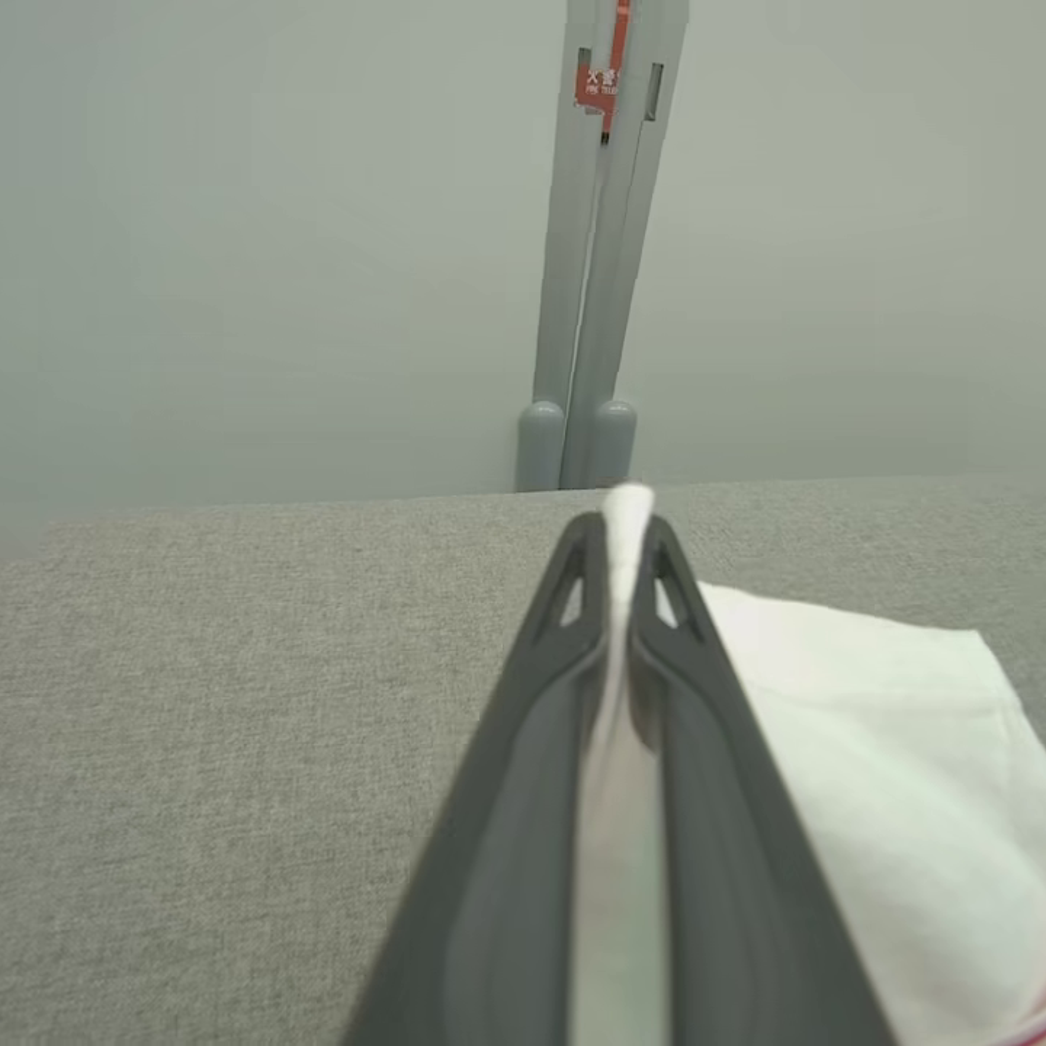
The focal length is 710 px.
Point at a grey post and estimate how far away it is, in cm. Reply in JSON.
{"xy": [597, 246], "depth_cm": 53.0}
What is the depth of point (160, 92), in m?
0.406
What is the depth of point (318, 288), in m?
0.501
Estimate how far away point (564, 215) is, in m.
0.510
